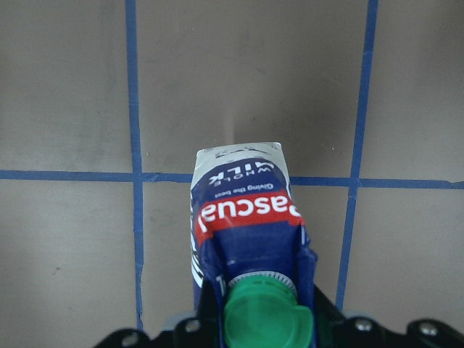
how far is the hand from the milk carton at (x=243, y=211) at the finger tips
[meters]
around 0.046 m

